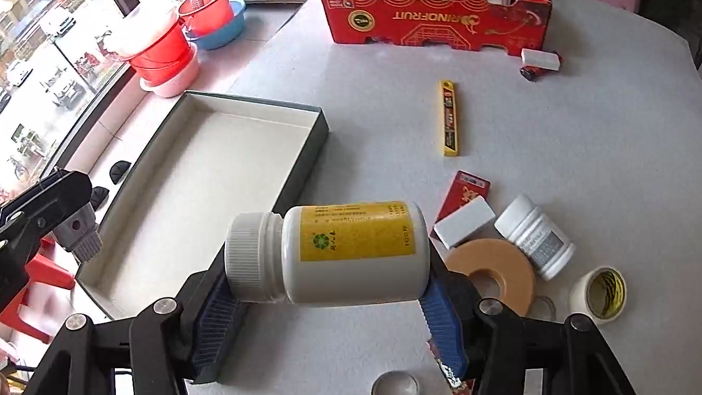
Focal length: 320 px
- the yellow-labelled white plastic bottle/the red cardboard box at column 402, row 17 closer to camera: The yellow-labelled white plastic bottle.
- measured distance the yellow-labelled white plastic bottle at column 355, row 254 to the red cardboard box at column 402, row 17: 14 in.
